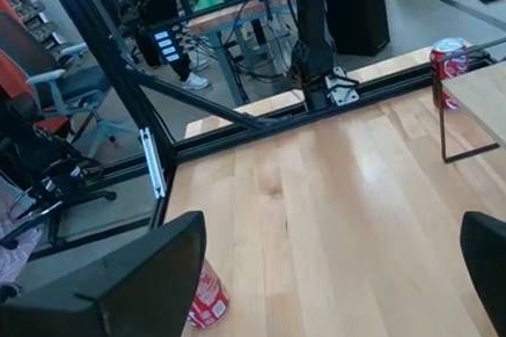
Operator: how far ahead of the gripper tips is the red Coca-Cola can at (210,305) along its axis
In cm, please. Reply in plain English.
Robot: In the gripper's forward direction, the gap from the tips to the red Coca-Cola can at (210,305) measures 29.1 cm.
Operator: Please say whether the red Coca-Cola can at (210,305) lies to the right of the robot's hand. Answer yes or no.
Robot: No.
